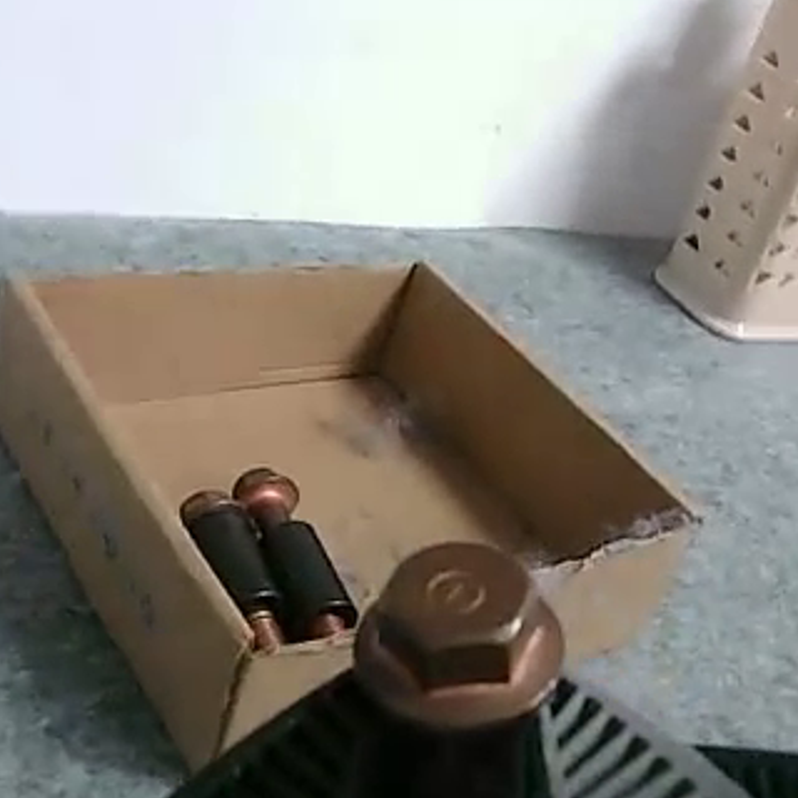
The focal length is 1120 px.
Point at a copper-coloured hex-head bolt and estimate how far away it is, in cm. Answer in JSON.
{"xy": [462, 642], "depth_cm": 11.3}
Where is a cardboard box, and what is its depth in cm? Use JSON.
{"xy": [140, 387], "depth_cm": 37.6}
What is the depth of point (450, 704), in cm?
11.5
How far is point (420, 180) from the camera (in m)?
0.585
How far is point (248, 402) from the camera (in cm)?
40.2
